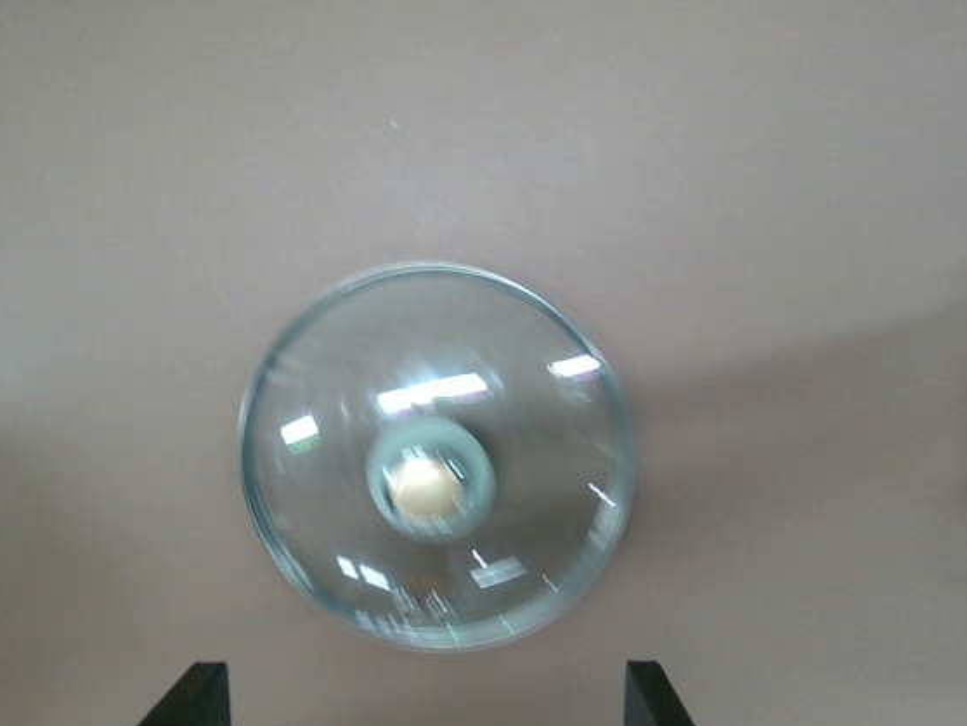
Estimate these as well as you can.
Sighting down the gripper, is the lid near (x=435, y=454) within 50 mm of that line?
Yes
By how much should the gripper move forward to bring its tips level with the lid near (x=435, y=454)? In mm, please.
227 mm
